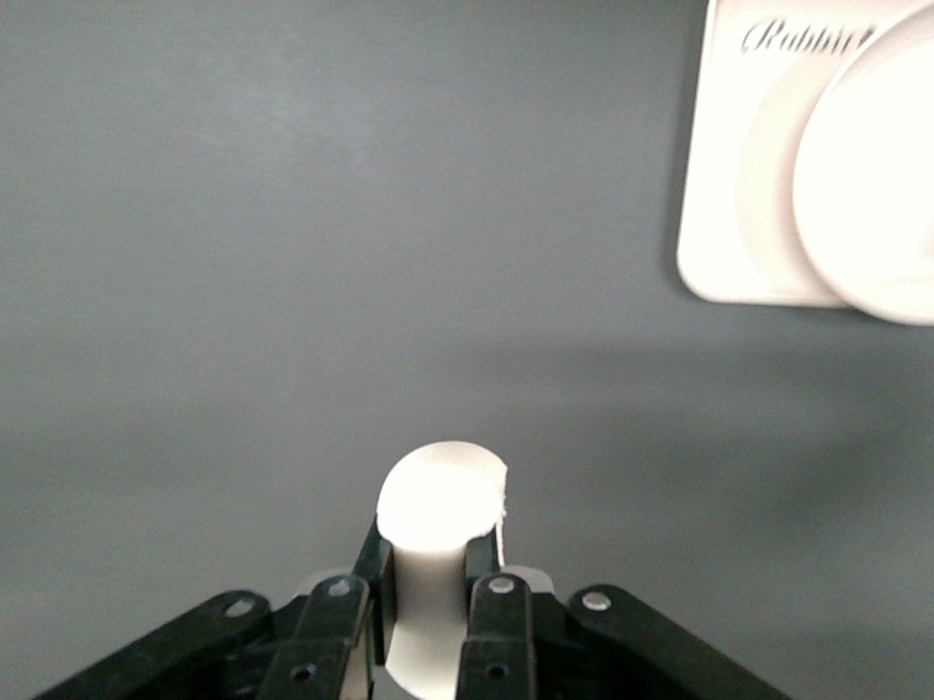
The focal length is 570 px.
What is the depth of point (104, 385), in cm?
41.2
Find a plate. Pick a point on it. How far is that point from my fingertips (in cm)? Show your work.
Where the fingertips would meet: pixel (436, 569), depth ≈ 16.4 cm
Plate: pixel (864, 164), depth ≈ 39.1 cm
Ahead = object depth - fingertip depth = 39.1 - 16.4 = 22.7 cm
Right of the fingertips ≈ 28.5 cm
Down from the fingertips ≈ -19.6 cm
Distance = sqrt(ahead^2 + right^2 + down^2) = sqrt(22.7^2 + 28.5^2 + (-19.6)^2) = 41.4 cm
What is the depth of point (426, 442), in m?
0.431
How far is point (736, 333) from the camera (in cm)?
42.0
